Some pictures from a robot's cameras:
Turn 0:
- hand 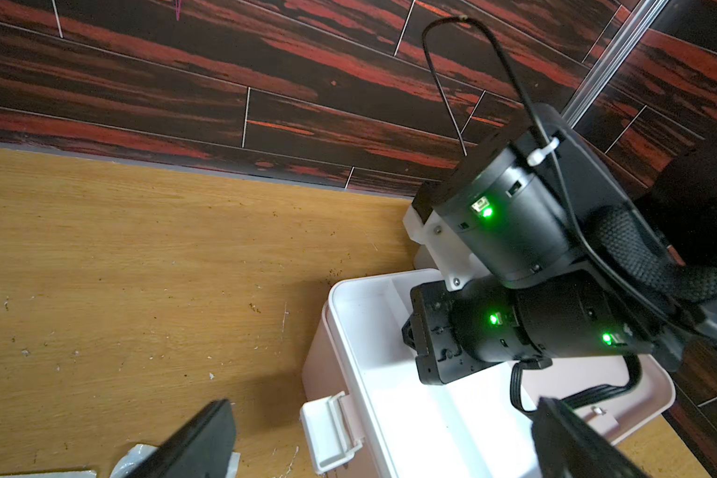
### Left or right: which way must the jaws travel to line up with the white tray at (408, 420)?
Right

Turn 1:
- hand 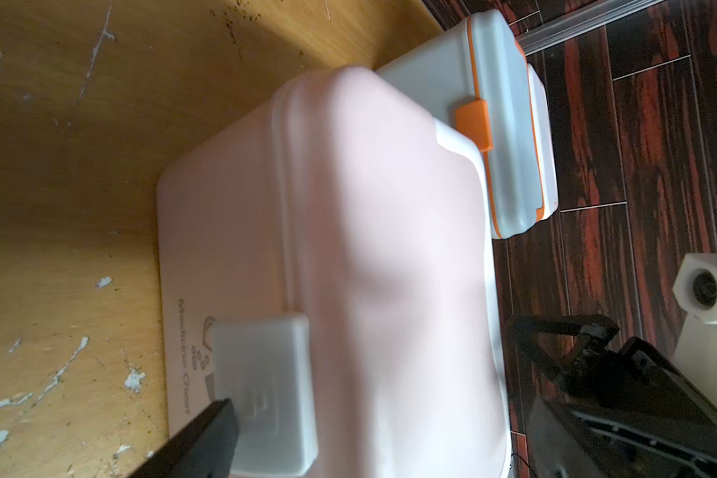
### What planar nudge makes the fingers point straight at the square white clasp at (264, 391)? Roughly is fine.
Left by 4 centimeters and up by 0 centimeters

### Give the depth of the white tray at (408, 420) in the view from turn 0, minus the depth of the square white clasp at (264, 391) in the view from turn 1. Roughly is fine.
15 centimeters

